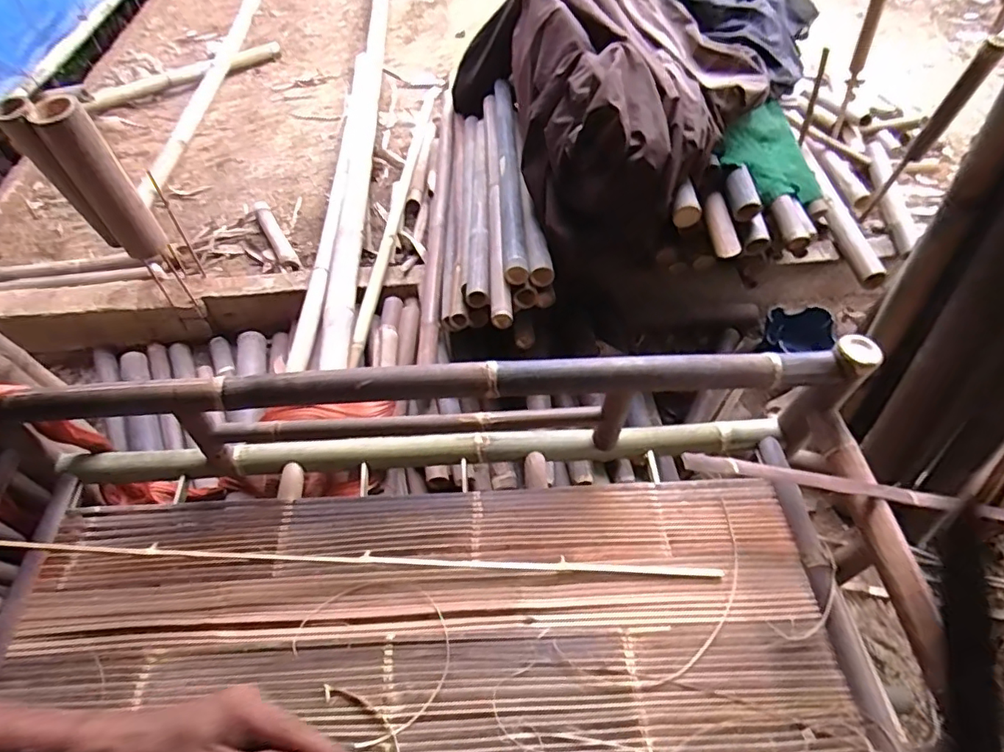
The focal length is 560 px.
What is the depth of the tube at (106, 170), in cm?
131.7
